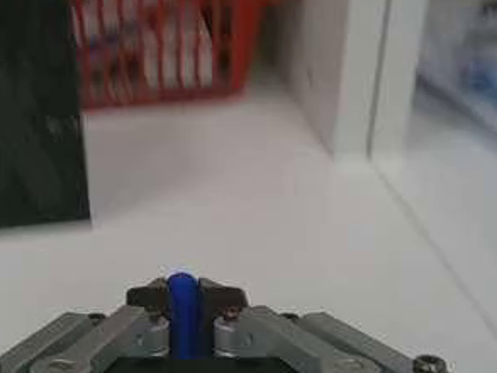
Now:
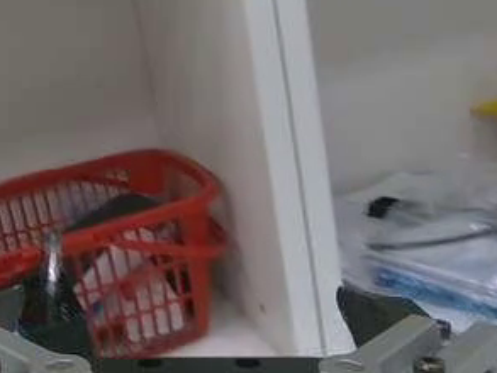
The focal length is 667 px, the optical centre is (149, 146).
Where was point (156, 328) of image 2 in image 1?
[180, 75]
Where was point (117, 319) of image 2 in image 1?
[134, 53]
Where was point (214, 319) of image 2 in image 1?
[251, 82]
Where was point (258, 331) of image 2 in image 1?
[299, 103]
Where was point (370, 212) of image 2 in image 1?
[482, 12]
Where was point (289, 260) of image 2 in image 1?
[357, 10]
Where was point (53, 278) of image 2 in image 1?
out of view
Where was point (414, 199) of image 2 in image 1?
out of view
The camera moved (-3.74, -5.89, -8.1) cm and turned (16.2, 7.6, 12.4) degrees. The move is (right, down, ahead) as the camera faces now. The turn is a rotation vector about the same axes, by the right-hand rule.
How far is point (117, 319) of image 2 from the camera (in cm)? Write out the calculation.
Match in image 1: (134, 53)
Lens distortion: small
Corrected for the turn = (134, 53) rotated by (-16.2, -7.6, -12.4) degrees = (45, 257)
Parallax in x = 45 - 117 = -72 px
Pixels from centre = 45 - 149 = -104 px
Depth = (focal length · move right - pixels from centre · move ahead) / parallax = (667 · (-3.74) - (-104) · (-8.1)) / (-72) = (-2494.58 - 842.4) / (-72) = -3336.98 / (-72) = 46.3 cm
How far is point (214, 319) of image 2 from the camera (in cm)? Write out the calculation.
Match in image 1: (251, 82)
Lens distortion: small
Corrected for the turn = (251, 82) rotated by (-16.2, -7.6, -12.4) degrees = (167, 260)
Parallax in y = 260 - 319 = -59 px
Pixels from centre = 260 - 146 = 114 px
Depth = (focal length · move down - pixels from centre · move ahead) / parallax = (667 · (-5.89) - 114 · (-8.1)) / (-59) = (-3928.63 - (-923.4)) / (-59) = -3005.23 / (-59) = 50.9 cm
